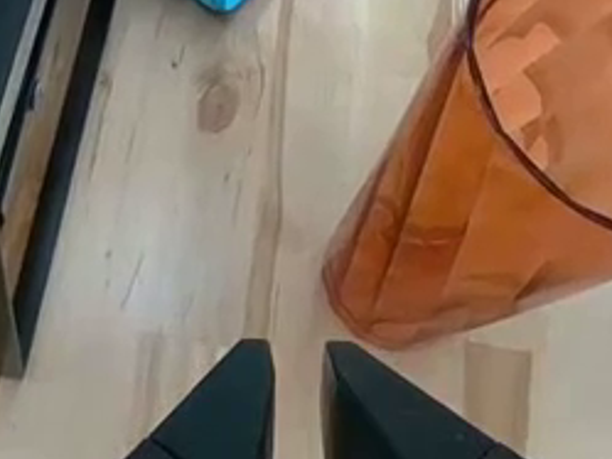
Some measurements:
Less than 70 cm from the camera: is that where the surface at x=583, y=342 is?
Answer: yes
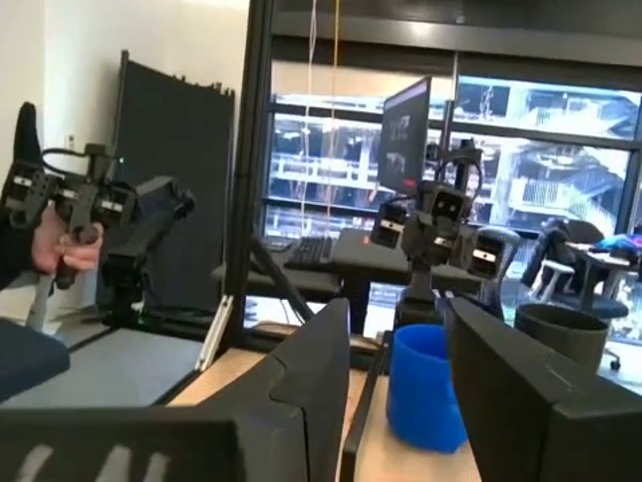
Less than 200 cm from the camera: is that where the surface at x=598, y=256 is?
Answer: no
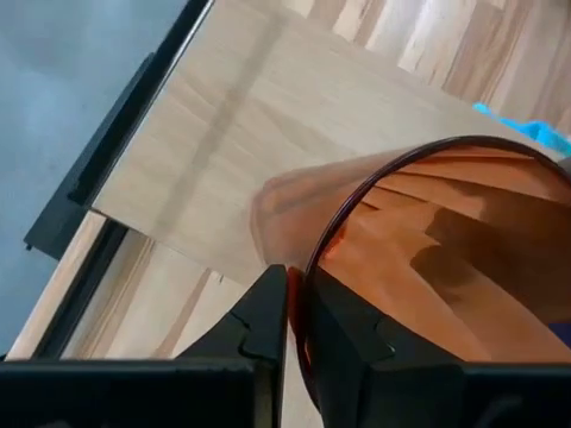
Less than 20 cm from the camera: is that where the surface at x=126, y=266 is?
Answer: no
